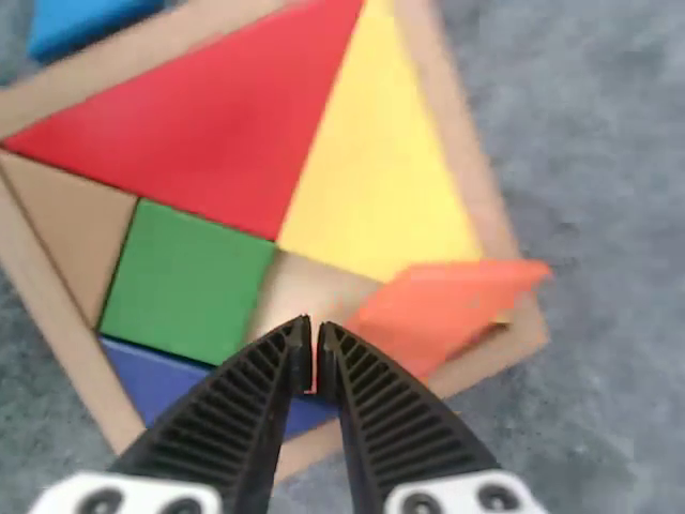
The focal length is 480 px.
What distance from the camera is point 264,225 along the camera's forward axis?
0.123 meters

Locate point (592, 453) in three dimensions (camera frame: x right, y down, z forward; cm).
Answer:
(7.7, 6.3, 15.5)

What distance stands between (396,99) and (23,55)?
0.094 meters

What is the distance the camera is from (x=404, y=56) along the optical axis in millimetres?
120

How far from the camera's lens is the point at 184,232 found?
12.1 centimetres

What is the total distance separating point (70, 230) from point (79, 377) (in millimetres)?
38

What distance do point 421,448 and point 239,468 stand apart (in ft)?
0.102

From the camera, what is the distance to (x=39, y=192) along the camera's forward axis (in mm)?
116

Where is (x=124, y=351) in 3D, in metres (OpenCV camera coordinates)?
(-0.059, 0.024, 0.125)

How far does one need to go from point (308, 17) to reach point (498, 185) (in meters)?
0.068

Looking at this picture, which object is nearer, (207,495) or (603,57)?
(207,495)

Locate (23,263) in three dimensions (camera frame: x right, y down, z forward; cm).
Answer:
(-8.1, 0.2, 11.9)

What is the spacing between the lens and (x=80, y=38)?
0.115 m

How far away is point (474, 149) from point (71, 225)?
0.103 m

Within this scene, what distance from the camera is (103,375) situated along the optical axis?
12.6cm

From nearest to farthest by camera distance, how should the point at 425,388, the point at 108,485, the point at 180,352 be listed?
1. the point at 108,485
2. the point at 425,388
3. the point at 180,352

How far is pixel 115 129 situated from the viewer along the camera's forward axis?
0.379ft

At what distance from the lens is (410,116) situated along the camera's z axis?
4.84 inches

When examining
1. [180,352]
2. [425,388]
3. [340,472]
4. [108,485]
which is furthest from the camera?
[340,472]

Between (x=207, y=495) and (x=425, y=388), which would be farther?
(x=425, y=388)

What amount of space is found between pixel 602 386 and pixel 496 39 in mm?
109

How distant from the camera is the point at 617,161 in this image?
14.2 centimetres

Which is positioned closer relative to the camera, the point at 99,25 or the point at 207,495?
the point at 207,495
